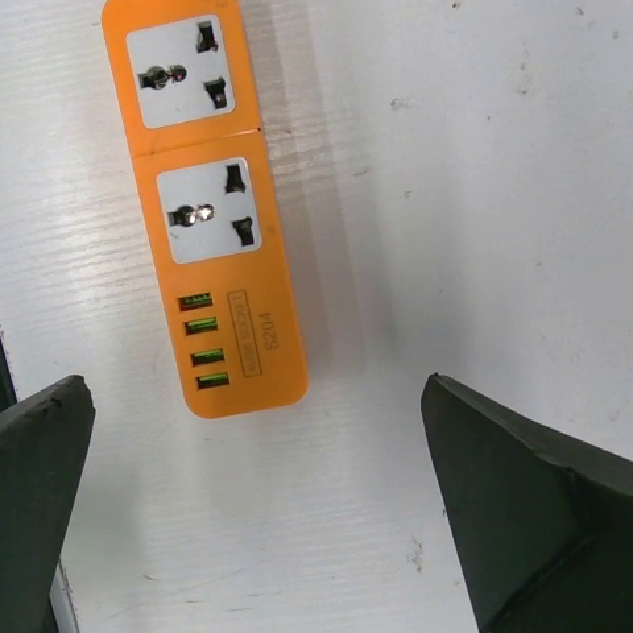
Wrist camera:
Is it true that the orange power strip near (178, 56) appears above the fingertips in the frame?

Yes.

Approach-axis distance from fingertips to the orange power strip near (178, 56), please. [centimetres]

Estimated 11.7 cm.

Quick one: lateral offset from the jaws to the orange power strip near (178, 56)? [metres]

Roughly 0.029 m left for the orange power strip near (178, 56).

